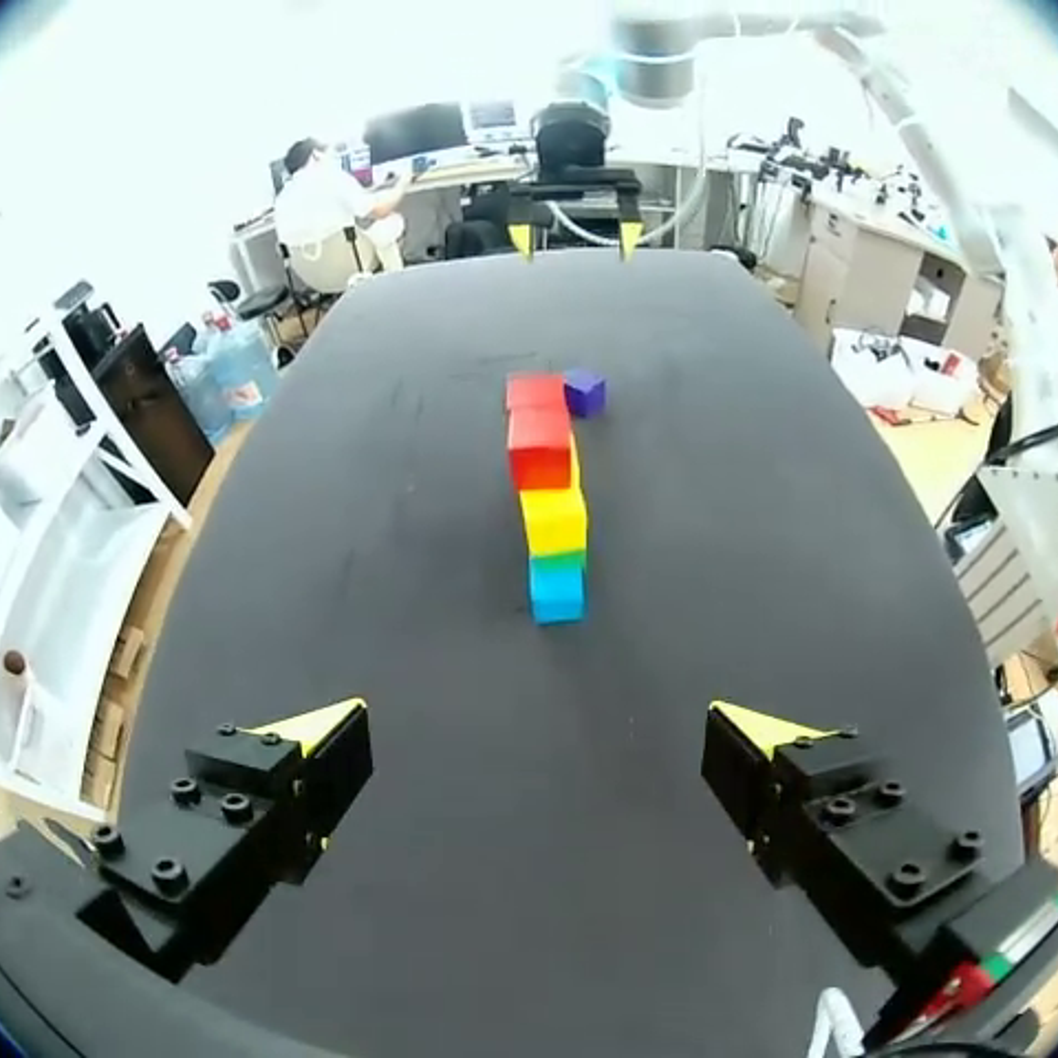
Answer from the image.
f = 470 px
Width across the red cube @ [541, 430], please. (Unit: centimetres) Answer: about 2.9cm
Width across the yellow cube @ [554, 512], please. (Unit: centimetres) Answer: about 3.0cm
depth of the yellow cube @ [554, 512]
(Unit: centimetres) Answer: about 22.7cm
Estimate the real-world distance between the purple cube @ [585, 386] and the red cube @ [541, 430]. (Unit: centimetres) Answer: about 18.9cm
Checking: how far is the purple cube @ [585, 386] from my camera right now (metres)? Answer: about 0.386m
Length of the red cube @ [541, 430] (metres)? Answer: about 0.040m
